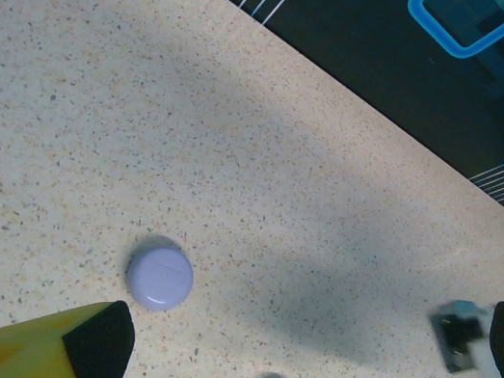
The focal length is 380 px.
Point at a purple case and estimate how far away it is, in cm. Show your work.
Pixel: (158, 279)
Opposite edges: (127, 279), (193, 279)
Span in pixels = 193 - 127 = 66 px
Physical span: about 4.8 cm
Depth = focal length * physical span / span in pixels = 380 * 4.8 / 66 = 27.6 cm
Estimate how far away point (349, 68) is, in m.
0.557
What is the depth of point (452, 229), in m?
0.635
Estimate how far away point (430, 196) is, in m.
0.627
